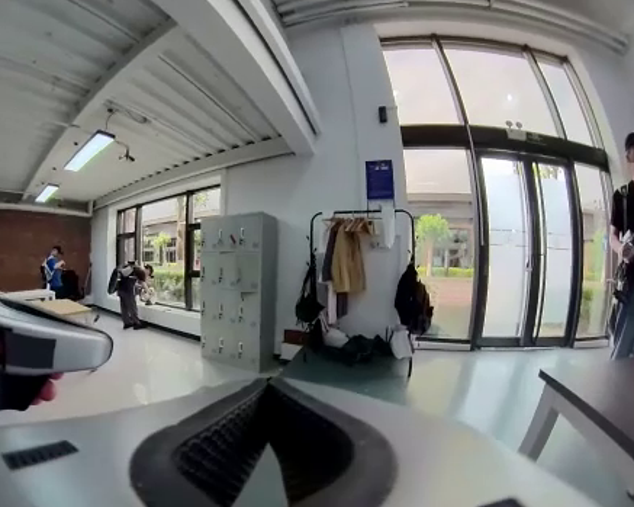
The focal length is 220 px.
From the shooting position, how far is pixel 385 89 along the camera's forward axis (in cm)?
237.0

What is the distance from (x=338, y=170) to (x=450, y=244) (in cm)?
152.3

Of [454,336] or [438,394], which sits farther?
[454,336]

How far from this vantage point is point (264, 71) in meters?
1.290

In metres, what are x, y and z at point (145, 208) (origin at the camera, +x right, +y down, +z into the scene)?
(-3.482, -1.021, 3.632)

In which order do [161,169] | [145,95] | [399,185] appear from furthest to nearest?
1. [161,169]
2. [399,185]
3. [145,95]

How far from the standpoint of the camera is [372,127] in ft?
7.870

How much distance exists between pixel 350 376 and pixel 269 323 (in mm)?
1101

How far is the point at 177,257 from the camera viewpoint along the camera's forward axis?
10.988 feet

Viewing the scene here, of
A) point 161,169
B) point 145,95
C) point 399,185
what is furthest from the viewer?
point 161,169

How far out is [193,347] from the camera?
8.388 ft

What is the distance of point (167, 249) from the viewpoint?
3.416 m

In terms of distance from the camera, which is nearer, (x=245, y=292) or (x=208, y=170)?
(x=245, y=292)

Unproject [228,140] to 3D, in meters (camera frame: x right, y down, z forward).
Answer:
(-1.061, -1.465, 2.472)

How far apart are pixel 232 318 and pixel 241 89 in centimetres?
235.3

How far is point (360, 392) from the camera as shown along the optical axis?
1504 mm

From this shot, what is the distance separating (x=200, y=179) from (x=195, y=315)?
2167 millimetres

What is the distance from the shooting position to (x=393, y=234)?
2.143m

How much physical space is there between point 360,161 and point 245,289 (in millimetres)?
1897

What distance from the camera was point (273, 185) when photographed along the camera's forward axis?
2.647 metres

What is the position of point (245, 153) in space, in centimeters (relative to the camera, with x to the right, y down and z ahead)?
(-87.8, -132.5, 263.0)

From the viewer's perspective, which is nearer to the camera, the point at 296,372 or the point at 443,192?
the point at 296,372

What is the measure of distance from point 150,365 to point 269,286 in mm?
1741
